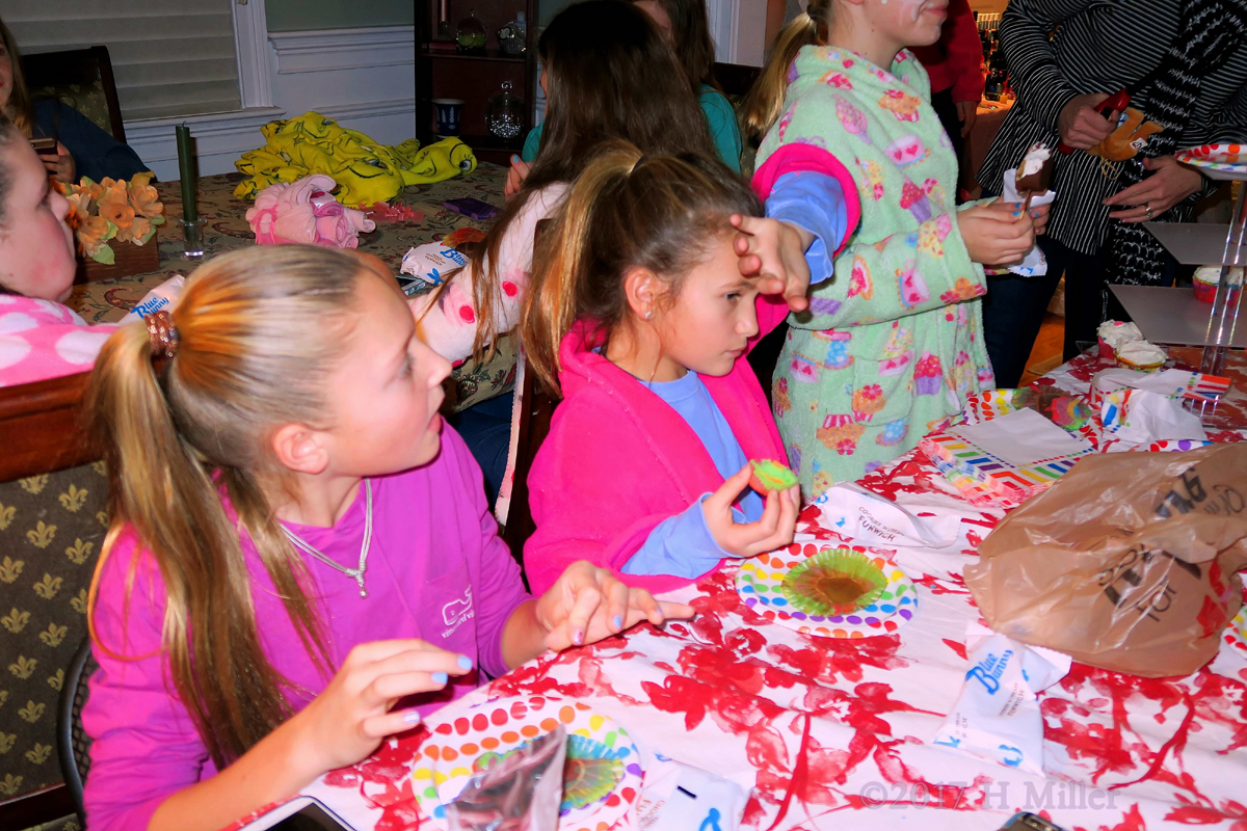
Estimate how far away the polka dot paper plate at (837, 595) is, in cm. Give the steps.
Endpoints: (735, 584), (917, 598)
Actual size: about 21.4 cm
Size in the image = sqrt((917 - 735)^2 + (598 - 584)^2) = 183 px
Focal length: about 910 px
Depth = focal length * actual size / size in the image = 910 * 21.4 / 183 = 106.4 cm
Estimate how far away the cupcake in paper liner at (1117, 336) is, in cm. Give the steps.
Endpoints: (1097, 338), (1142, 338)
Actual size: about 8.5 cm
Size in the image = 1142 - 1097 = 45 px
Depth = focal length * actual size / size in the image = 910 * 8.5 / 45 = 171.9 cm
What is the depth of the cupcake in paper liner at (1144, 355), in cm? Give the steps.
Endpoints: (1116, 350), (1167, 359)
Actual size: about 9.3 cm
Size in the image = sqrt((1167 - 1116)^2 + (359 - 350)^2) = 52 px
Depth = focal length * actual size / size in the image = 910 * 9.3 / 52 = 162.8 cm
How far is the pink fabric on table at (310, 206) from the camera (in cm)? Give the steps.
Endpoints: (245, 217), (375, 223)
Actual size: about 33.1 cm
Size in the image = sqrt((375 - 245)^2 + (223 - 217)^2) = 130 px
Depth = focal length * actual size / size in the image = 910 * 33.1 / 130 = 231.7 cm
